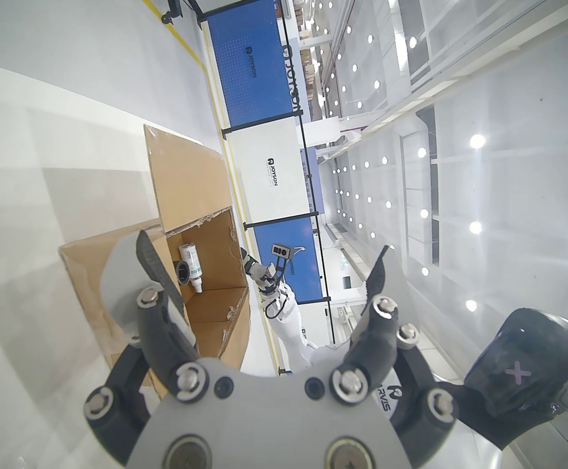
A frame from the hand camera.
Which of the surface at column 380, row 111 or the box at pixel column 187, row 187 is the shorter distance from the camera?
The box at pixel column 187, row 187.
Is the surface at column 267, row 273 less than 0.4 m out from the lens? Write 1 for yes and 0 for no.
0
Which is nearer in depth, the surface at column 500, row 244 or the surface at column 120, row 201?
The surface at column 120, row 201.
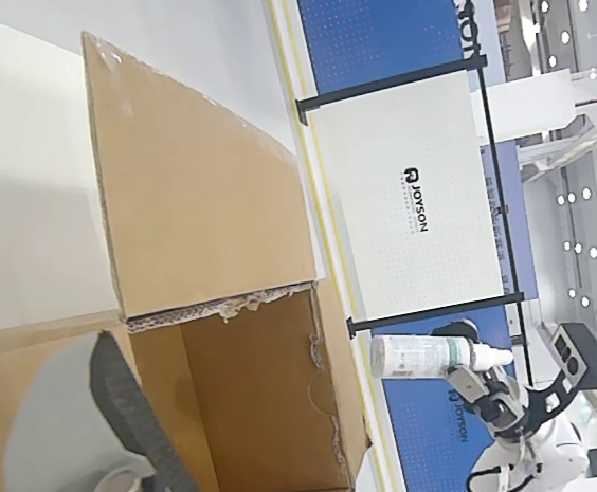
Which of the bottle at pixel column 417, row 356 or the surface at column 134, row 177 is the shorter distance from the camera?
The surface at column 134, row 177.
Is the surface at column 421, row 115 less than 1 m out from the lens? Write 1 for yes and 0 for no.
0
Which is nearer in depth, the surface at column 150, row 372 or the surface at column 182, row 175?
The surface at column 182, row 175.
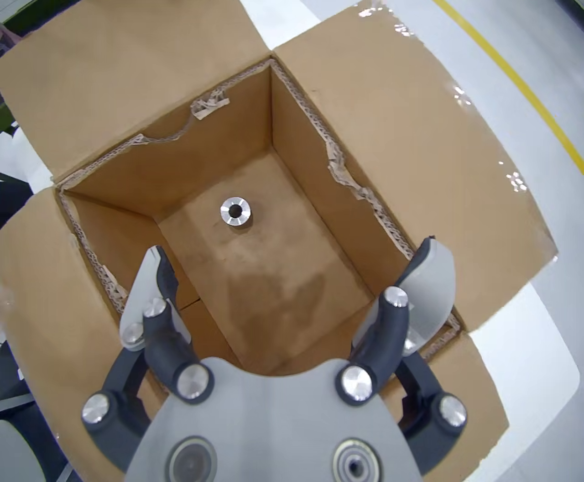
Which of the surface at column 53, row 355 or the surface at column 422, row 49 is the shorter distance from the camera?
The surface at column 53, row 355.
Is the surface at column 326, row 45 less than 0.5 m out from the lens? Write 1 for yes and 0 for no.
1
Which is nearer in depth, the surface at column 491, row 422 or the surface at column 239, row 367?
The surface at column 491, row 422.
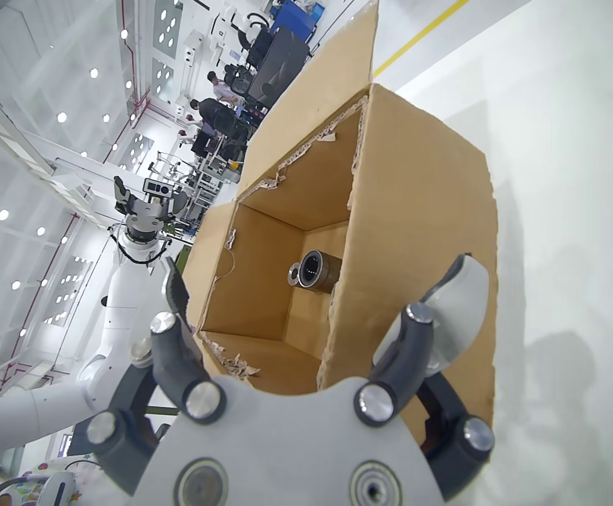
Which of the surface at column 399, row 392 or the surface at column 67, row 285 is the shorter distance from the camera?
The surface at column 399, row 392.
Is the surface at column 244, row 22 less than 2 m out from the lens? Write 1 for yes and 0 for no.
0
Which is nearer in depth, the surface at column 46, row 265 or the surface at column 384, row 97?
The surface at column 384, row 97.
